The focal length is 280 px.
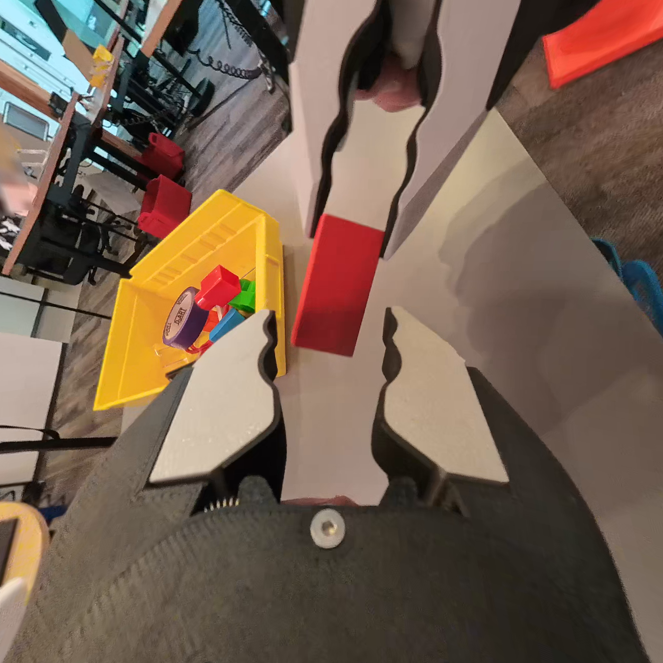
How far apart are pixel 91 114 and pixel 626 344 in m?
3.62

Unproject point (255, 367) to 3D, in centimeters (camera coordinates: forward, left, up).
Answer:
(9.0, 2.4, -1.2)

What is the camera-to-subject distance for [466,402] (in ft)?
0.26

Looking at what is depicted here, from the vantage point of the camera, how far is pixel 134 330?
45.3 cm

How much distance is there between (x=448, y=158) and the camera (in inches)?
4.32

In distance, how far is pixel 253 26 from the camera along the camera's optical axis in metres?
1.13

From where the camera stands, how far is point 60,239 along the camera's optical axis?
230.0cm

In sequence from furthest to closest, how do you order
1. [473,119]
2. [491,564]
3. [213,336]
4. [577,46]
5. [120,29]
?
1. [120,29]
2. [577,46]
3. [213,336]
4. [473,119]
5. [491,564]

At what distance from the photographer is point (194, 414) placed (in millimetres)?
74

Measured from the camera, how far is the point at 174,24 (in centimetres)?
110.1

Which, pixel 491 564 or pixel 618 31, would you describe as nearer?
pixel 491 564

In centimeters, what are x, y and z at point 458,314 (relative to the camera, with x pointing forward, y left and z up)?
(23.0, -10.3, 1.4)

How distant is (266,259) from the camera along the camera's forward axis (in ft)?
1.07

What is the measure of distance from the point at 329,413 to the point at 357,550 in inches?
9.42

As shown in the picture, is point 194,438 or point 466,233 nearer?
point 194,438

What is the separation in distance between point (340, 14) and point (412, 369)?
0.13 meters

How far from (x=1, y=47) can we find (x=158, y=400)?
8.05 metres

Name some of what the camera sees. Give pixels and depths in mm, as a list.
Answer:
- red cube [217, 286]: 347 mm
